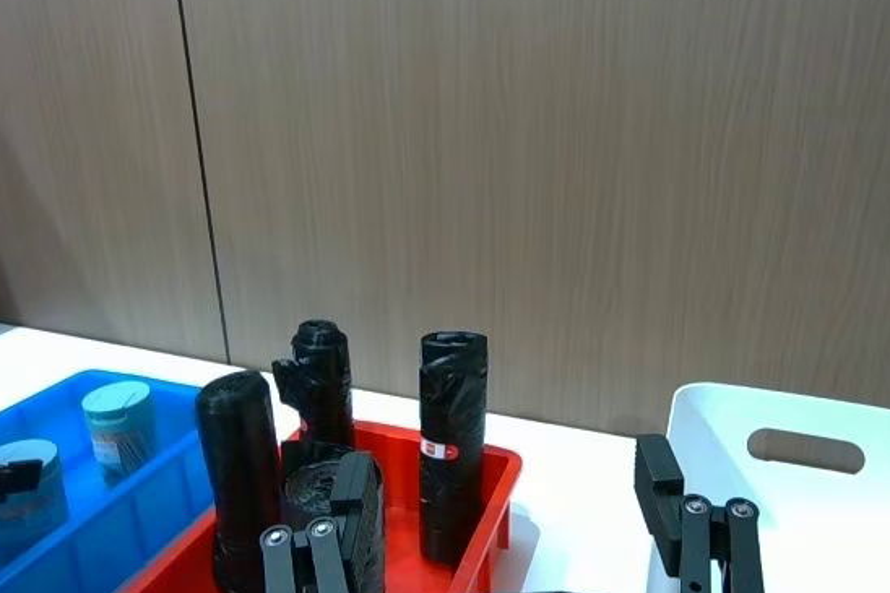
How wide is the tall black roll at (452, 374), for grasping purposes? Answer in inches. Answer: Just about 1.6 in.
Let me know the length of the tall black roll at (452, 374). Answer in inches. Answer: I'd say 6.4 in.
